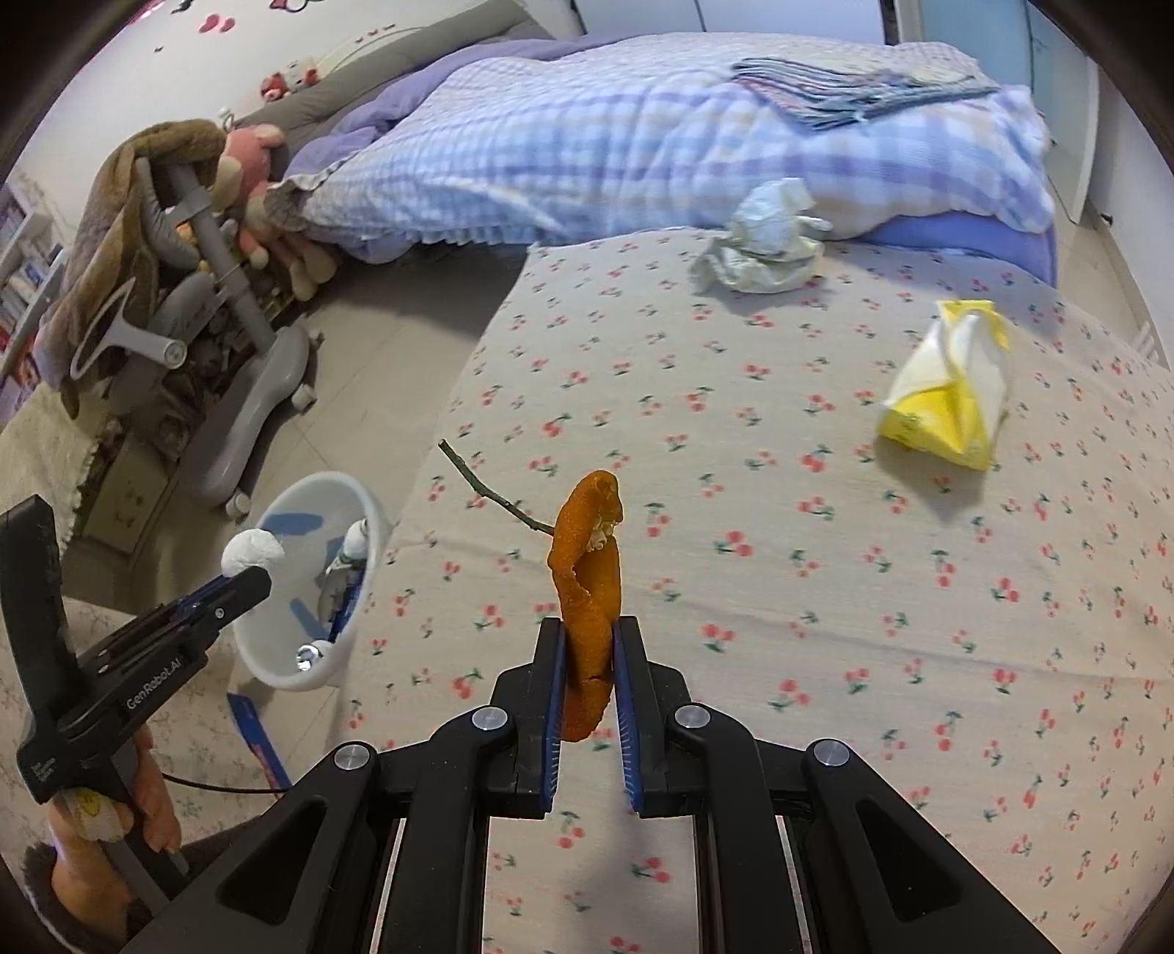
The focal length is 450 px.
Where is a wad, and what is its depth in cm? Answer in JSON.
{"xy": [252, 551], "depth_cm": 19.3}
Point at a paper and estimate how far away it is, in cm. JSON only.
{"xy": [764, 243], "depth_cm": 23.9}
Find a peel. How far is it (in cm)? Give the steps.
Location: (588, 580)
Endpoints: (559, 605), (621, 607)
Span in pixels = √((621 - 559)² + (607 - 605)²) = 62 px
Physical span ≈ 1.6 cm
Distance = focal length · physical span / span in pixels = 450 · 1.6 / 62 = 11.6 cm
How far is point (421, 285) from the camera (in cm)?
105.0
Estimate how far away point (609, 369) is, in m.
0.277
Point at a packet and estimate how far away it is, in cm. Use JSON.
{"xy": [947, 397], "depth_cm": 16.5}
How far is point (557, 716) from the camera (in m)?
0.080
